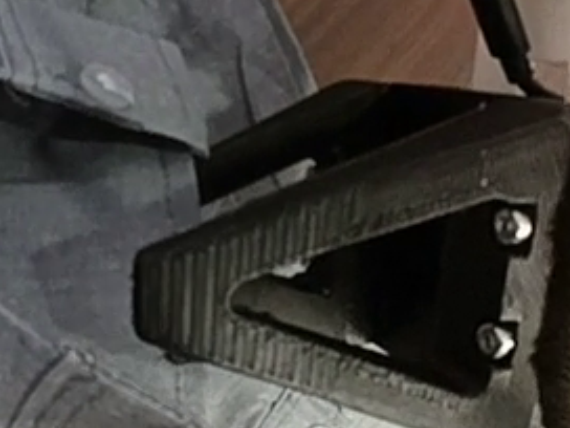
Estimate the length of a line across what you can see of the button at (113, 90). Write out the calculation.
True size ≈ 1.5 cm
Edges: (85, 71), (133, 104)
Apparent size = √((133 − 85)² + (104 − 71)²) = 58 px
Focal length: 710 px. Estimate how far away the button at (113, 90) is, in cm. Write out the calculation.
Depth = focal length × true size ÷ apparent size = 710 × 1.5 ÷ 58 = 18.4 cm
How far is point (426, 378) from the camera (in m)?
0.119
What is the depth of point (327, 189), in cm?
11.1
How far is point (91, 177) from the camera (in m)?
0.177
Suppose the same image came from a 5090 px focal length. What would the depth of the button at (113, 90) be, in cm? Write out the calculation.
Depth = focal length × true size ÷ apparent size = 5090 × 1.5 ÷ 58 = 131.6 cm
